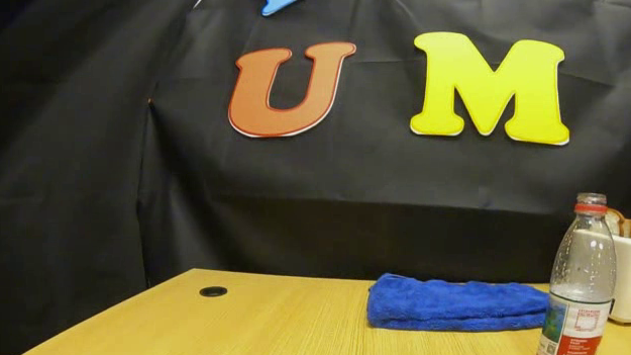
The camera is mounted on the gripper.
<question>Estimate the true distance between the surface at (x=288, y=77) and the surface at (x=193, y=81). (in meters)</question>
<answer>approx 0.291 m</answer>
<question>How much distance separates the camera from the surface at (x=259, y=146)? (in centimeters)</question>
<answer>75.2 cm or so.</answer>
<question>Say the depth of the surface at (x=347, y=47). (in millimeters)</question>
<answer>755 mm.</answer>
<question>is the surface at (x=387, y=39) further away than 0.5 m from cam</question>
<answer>yes</answer>
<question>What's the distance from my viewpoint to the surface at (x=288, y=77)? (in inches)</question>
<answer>It's 30.9 in away.</answer>
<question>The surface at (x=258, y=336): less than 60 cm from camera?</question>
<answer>yes</answer>
